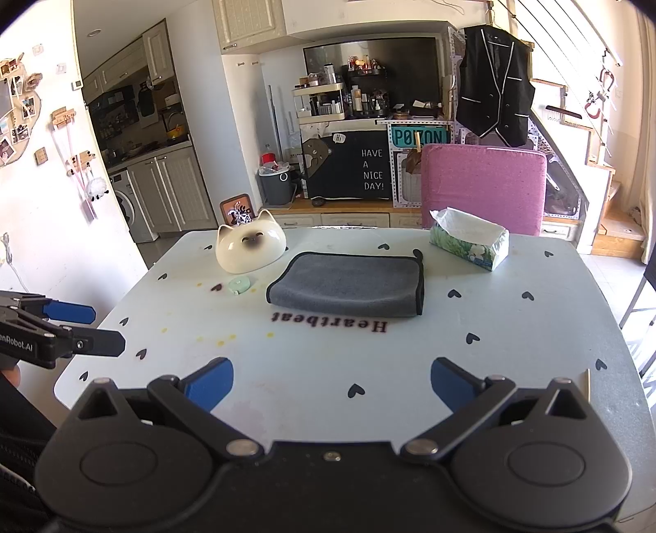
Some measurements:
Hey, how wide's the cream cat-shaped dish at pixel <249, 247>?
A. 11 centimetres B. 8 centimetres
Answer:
A.
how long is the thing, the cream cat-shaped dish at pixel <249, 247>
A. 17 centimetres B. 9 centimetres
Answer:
A.
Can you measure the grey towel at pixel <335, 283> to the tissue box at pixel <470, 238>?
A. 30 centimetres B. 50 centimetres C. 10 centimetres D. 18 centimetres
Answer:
A.
